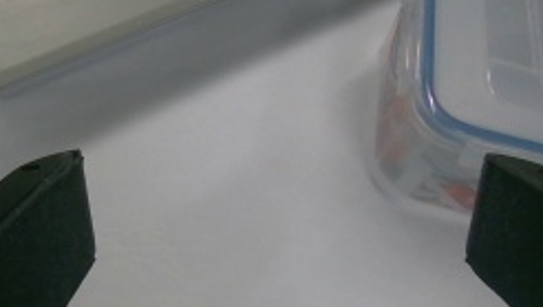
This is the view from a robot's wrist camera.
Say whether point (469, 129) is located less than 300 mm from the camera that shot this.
Yes.
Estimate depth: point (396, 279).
217 mm.
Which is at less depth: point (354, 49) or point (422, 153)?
Point (422, 153).
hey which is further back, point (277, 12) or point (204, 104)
Point (277, 12).
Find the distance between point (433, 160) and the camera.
189 mm.
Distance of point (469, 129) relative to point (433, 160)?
18 mm.
